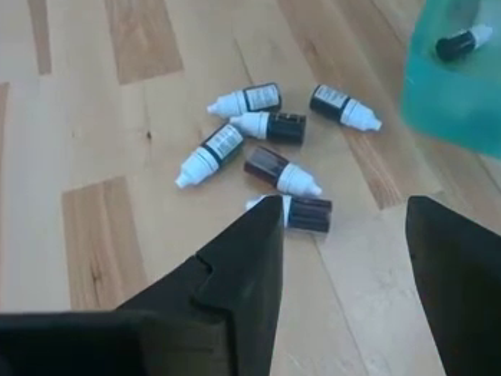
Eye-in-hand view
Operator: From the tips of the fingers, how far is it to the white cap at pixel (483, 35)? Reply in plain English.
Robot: About 296mm.
